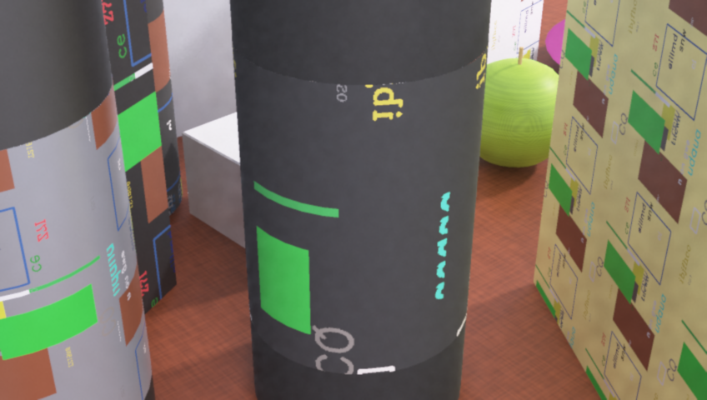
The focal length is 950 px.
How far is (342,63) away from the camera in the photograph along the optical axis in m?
0.287

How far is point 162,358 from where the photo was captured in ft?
1.369

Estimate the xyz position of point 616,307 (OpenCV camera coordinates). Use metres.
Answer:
(0.103, 0.042, 0.372)

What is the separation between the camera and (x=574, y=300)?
0.415 metres

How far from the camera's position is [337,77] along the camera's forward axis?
29.0cm

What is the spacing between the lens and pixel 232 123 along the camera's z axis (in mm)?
505

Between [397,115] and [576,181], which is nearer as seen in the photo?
[397,115]

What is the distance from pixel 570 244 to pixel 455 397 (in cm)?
8.5

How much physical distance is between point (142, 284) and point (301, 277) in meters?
0.130

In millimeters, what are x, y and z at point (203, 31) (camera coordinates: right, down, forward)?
(-92, -103, 582)

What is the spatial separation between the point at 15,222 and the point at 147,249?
6.70 inches

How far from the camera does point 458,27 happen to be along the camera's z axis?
0.963 feet

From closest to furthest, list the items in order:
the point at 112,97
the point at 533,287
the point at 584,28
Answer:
the point at 112,97
the point at 584,28
the point at 533,287

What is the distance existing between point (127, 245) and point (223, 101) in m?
0.314

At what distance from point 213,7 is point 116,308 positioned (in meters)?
0.314

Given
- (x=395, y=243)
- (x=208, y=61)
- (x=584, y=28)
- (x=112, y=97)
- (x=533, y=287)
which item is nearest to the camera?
(x=112, y=97)

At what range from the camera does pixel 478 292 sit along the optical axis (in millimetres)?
461

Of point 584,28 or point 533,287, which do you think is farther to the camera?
point 533,287

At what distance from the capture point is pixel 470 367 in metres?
0.413

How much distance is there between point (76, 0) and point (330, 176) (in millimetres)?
96

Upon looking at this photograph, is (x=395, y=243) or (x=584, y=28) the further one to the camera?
(x=584, y=28)

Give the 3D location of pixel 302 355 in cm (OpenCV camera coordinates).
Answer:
(-1.9, 5.7, 35.1)

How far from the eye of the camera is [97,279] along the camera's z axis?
0.962ft
